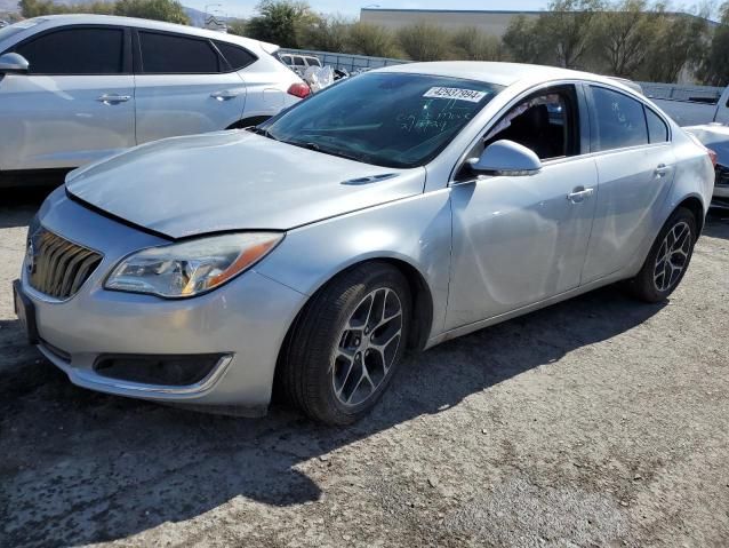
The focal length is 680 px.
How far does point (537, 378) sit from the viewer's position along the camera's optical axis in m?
3.75

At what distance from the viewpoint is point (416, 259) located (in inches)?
119

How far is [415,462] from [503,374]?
106cm

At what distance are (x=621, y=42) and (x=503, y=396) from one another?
5190cm

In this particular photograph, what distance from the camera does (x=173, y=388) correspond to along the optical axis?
2598 millimetres

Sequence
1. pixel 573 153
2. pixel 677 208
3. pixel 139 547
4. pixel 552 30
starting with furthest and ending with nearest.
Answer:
pixel 552 30, pixel 677 208, pixel 573 153, pixel 139 547

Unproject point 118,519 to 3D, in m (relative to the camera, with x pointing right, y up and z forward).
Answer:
(-0.84, -0.84, 2.33)

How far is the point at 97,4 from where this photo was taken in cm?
7379

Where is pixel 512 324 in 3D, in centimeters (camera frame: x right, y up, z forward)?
(95, -32, 441)

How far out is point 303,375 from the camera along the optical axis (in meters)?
2.76

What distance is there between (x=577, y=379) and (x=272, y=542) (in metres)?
2.12

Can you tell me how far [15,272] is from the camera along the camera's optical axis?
446 centimetres

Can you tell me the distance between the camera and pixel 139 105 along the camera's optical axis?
19.9ft

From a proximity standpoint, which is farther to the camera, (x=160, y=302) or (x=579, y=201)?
(x=579, y=201)

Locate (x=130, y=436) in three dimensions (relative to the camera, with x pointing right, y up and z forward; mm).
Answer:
(-953, -662, 2794)

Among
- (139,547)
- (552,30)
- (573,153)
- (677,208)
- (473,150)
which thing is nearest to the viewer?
(139,547)

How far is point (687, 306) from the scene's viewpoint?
518cm

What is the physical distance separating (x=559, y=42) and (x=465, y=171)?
54.1m

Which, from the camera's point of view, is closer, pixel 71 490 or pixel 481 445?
pixel 71 490

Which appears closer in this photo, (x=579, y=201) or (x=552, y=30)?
(x=579, y=201)

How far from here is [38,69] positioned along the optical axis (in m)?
5.69

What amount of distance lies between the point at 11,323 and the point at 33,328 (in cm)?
102

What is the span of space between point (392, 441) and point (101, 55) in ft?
15.3
